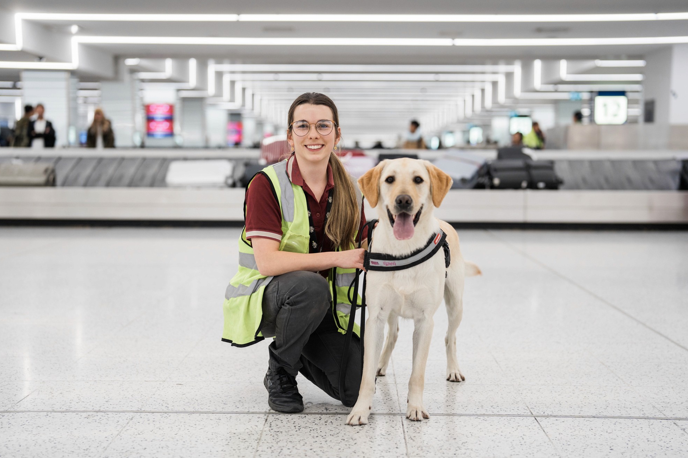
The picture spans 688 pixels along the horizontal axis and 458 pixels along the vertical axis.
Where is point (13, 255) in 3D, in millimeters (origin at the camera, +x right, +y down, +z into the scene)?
(-3855, 314, 6939)

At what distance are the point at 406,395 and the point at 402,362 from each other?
1.76 ft

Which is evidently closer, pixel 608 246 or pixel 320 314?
pixel 320 314

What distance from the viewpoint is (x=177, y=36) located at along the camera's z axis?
15.7 m

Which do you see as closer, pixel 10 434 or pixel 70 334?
pixel 10 434

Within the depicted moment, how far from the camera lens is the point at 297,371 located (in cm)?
260

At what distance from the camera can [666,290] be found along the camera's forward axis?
17.0 ft

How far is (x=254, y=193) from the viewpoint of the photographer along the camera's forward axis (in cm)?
248

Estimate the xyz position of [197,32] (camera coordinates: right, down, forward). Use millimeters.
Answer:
(-3755, -5042, 15299)

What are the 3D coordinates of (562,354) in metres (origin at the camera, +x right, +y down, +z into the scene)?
(1.24, 0.71, 3.40)

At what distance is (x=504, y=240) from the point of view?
8889 mm

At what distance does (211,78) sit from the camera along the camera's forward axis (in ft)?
76.7

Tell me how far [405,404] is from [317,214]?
3.03ft

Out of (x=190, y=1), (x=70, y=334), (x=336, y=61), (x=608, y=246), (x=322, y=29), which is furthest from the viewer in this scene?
(x=336, y=61)

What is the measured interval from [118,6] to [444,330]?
38.2 feet

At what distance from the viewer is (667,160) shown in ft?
36.6

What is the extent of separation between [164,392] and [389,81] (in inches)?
902

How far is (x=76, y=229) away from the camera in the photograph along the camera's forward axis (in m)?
10.1

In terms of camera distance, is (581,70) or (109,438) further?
(581,70)

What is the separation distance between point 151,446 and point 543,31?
49.4 feet

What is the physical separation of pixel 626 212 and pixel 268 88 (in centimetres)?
2154

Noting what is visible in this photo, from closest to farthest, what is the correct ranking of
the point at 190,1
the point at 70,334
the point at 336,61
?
the point at 70,334
the point at 190,1
the point at 336,61

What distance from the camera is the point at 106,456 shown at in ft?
6.85
